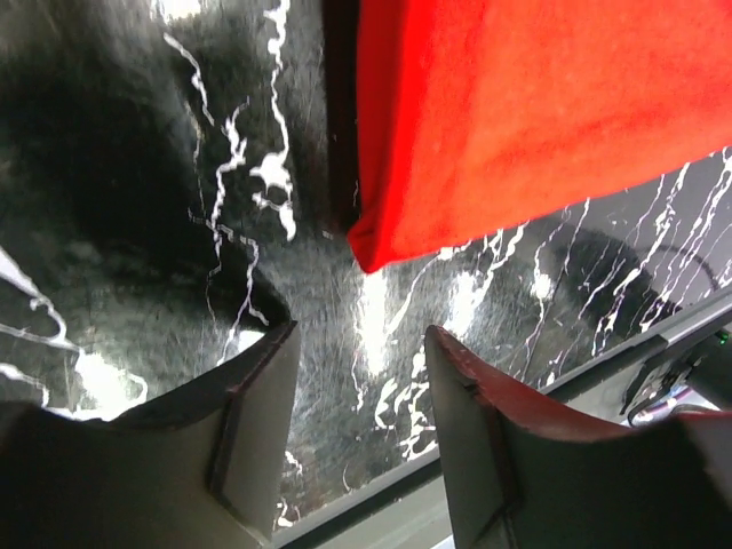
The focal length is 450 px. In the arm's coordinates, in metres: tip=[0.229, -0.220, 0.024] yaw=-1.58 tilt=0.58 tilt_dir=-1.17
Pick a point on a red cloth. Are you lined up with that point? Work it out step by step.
Red cloth: pixel (507, 111)
Where the gripper would land: (340, 310)
Offset right in the image ≈ 0.051 m
Offset up in the image ≈ 0.066 m
Image right, in the arm's axes = (cos(yaw), sin(yaw)) = (cos(-1.58), sin(-1.58)) = (-0.009, -1.000)
Image up, in the arm's axes = (-sin(yaw), cos(yaw)) = (1.000, -0.009)
Move = offset right · image right + offset up · image up = 0.051 · (-0.009, -1.000) + 0.066 · (1.000, -0.009) = (0.066, -0.052) m
Target = tip + move = (0.229, -0.220) + (0.066, -0.052) = (0.295, -0.272) m
Distance to move = √(0.066² + (-0.052)²) = 0.084 m
Lined up (within 0.02 m)? 0.084 ≥ 0.02, so no
